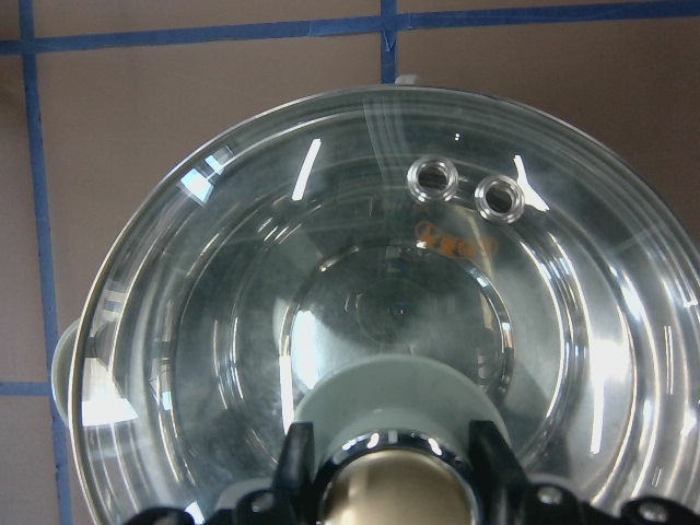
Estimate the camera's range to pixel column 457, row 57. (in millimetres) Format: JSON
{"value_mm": 318}

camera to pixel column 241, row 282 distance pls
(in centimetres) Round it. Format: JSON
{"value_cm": 25}

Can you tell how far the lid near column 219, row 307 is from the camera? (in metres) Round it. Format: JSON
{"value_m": 0.25}

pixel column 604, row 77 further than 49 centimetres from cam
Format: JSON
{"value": false}

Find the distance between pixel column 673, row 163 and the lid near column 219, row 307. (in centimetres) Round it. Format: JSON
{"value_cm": 28}

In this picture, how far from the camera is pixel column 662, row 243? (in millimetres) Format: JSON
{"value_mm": 187}

